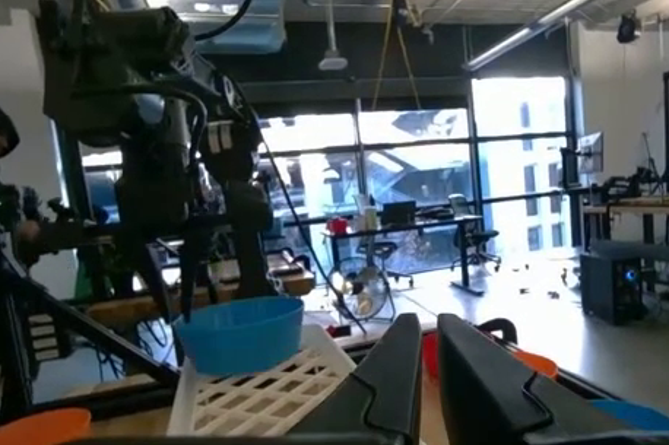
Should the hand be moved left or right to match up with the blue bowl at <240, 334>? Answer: Left
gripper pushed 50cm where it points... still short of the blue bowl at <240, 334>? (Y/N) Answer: N
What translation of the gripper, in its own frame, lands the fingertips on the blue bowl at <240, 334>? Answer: Left 13.8cm, down 14.4cm, forward 25.4cm
